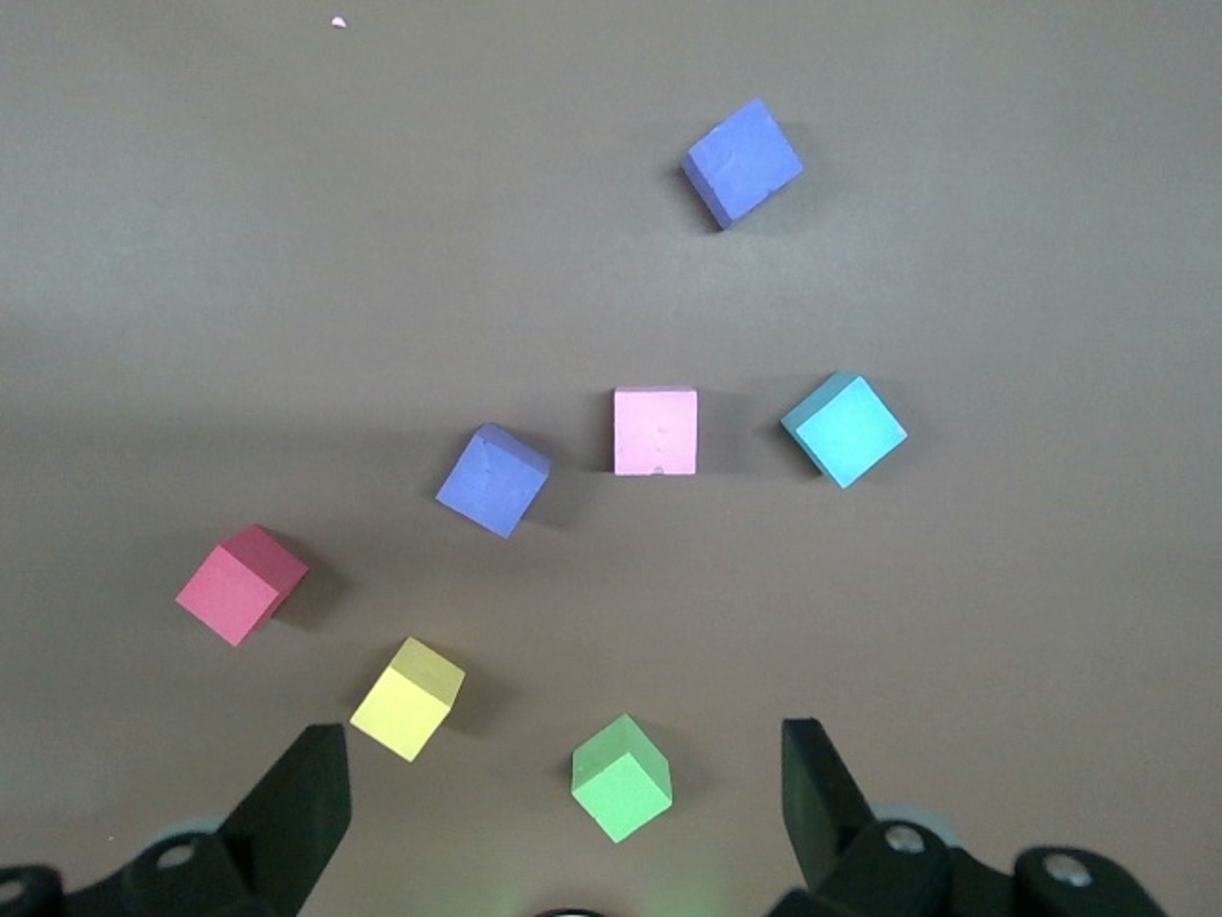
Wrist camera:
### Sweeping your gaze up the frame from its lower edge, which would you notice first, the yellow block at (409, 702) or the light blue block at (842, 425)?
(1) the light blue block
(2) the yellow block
2

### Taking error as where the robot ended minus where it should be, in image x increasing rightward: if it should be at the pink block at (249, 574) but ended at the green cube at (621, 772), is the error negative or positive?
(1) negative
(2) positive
2

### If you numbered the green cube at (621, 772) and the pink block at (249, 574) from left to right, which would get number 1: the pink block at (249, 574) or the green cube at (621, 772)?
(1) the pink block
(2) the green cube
1

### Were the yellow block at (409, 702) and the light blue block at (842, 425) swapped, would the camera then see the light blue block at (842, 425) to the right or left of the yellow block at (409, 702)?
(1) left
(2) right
1

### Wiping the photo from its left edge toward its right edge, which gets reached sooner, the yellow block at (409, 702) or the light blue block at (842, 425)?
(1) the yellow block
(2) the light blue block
1

